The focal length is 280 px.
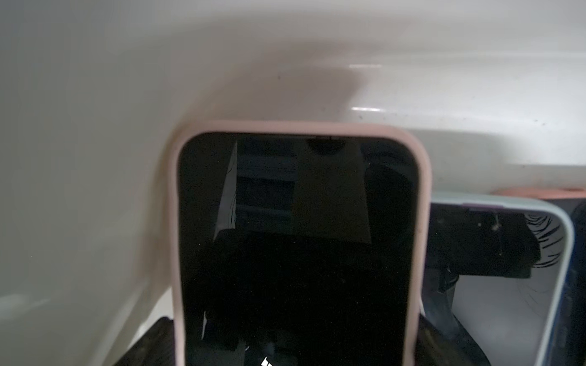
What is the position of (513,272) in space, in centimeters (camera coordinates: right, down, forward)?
(7.8, 2.9, 10.2)

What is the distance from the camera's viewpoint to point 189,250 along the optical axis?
0.088 metres

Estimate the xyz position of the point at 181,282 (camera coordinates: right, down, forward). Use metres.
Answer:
(-0.036, 0.029, 0.090)

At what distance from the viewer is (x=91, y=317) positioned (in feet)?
0.382

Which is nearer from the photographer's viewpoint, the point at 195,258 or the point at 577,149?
the point at 195,258

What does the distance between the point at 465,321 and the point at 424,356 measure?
3.2 centimetres

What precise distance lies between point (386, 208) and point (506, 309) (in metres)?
0.067

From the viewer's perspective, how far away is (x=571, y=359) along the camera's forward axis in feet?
0.418

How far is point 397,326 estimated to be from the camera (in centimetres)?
8.6

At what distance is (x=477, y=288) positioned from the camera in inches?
4.05

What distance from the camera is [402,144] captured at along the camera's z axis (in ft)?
0.256

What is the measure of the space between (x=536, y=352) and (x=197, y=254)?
130 millimetres

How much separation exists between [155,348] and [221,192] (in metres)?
0.048

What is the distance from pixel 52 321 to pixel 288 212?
11.1 centimetres

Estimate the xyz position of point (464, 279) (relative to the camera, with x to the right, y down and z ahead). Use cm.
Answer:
(6.1, 3.2, 10.2)

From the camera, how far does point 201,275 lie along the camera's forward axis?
89 mm

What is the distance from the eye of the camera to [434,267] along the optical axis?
0.100 m

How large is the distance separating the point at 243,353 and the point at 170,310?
43 mm

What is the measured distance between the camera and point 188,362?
0.304 feet

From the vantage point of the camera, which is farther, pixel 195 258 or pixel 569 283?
pixel 569 283
